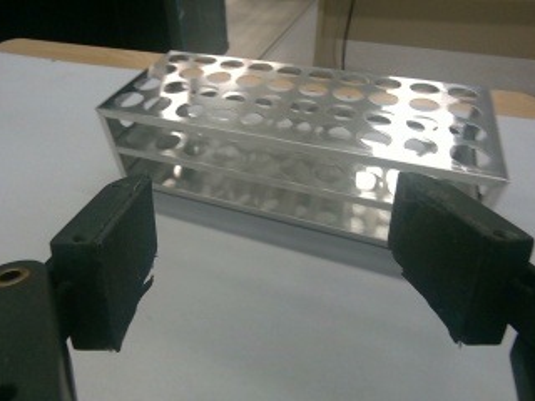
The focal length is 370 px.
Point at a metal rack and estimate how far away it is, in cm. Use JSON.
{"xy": [280, 141], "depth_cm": 20.7}
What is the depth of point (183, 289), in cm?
22.1
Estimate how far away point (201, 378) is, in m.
0.182
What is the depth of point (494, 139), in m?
0.196
